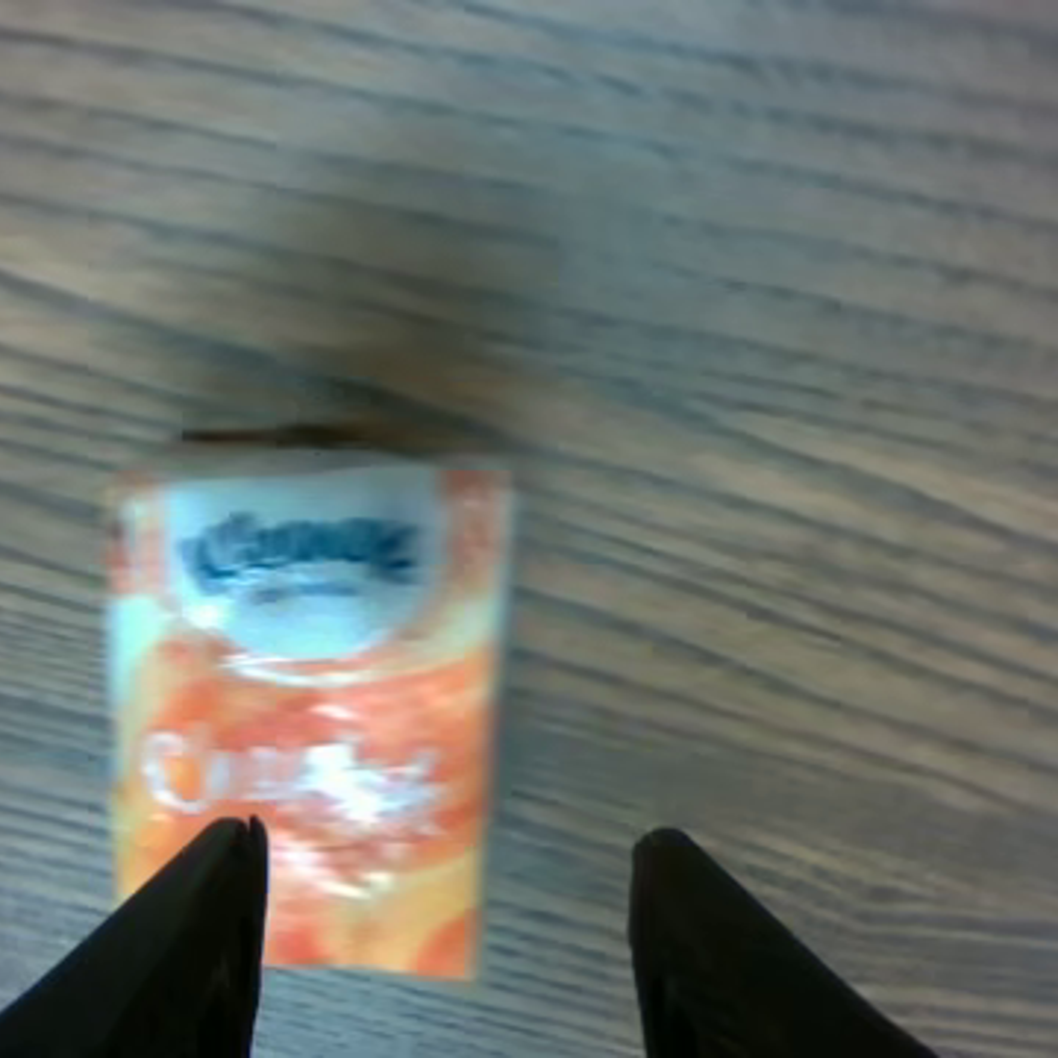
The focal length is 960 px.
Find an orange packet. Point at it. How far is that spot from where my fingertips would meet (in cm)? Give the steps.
Where the fingertips would meet: pixel (453, 875), depth ≈ 9.5 cm
Orange packet: pixel (310, 559), depth ≈ 11.9 cm
Forward = object depth - fingertip depth = 11.9 - 9.5 = 2.4 cm
Right of the fingertips ≈ -1.8 cm
Down from the fingertips ≈ -3.1 cm
Distance = √(forward² + right² + down²) = √(2.4² + (-1.8)² + (-3.1)²) = 4.3 cm
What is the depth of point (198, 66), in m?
0.13
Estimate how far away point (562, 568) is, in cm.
15.1
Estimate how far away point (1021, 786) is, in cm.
16.1
